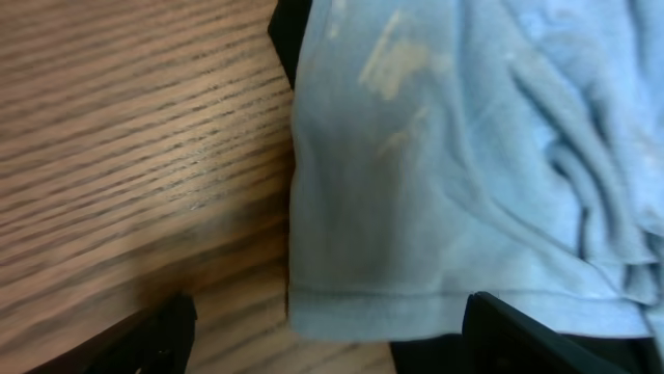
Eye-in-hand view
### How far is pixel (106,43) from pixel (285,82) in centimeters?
5.3

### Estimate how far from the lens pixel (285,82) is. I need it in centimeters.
10.8

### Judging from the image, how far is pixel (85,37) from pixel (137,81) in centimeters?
1.8

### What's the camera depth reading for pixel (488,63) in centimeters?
10.8

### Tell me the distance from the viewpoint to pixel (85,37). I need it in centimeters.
9.6

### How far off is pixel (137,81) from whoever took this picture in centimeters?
10.0

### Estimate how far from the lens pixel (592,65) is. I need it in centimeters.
11.5

